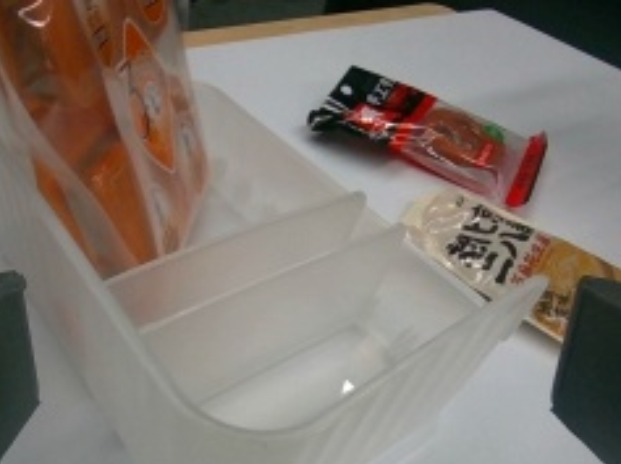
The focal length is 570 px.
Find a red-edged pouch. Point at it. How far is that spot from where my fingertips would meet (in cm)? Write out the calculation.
Where the fingertips would meet: pixel (307, 324), depth ≈ 11.2 cm
Red-edged pouch: pixel (444, 137), depth ≈ 37.7 cm
Forward = object depth - fingertip depth = 37.7 - 11.2 = 26.5 cm
Right of the fingertips ≈ 11.5 cm
Down from the fingertips ≈ -12.0 cm
Total distance = √(forward² + right² + down²) = √(26.5² + 11.5² + (-12.0)²) = 31.3 cm
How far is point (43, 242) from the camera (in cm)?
17.7
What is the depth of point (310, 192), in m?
0.273
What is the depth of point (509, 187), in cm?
37.0
